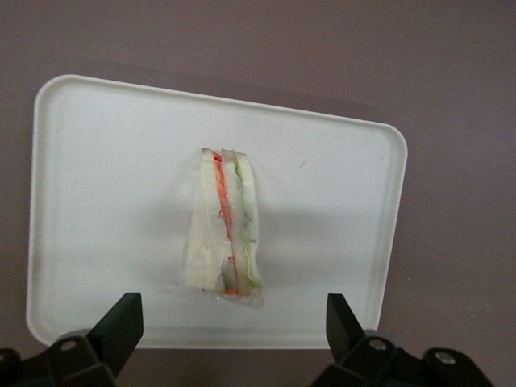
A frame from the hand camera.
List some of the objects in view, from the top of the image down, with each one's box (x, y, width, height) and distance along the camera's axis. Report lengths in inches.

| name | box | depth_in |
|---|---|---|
| white tray | [27, 75, 379, 273] | 11.6 |
| wrapped sandwich | [185, 148, 77, 158] | 12.2 |

